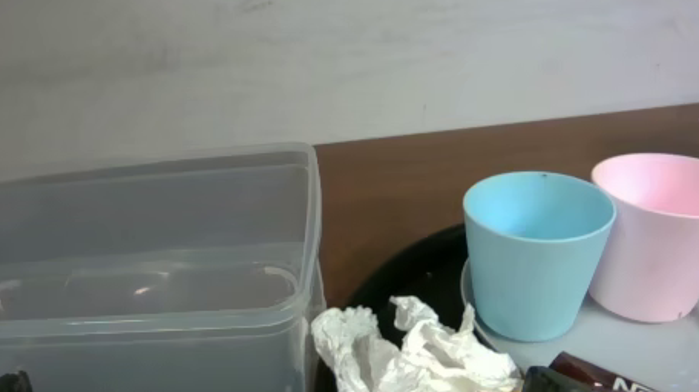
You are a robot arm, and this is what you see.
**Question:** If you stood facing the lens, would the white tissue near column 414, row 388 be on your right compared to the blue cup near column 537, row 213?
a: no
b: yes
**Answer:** b

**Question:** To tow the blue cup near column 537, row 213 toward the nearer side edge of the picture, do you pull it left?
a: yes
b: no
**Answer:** b

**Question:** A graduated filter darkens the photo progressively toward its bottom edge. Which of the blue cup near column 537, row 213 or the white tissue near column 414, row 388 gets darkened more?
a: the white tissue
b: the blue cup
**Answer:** a

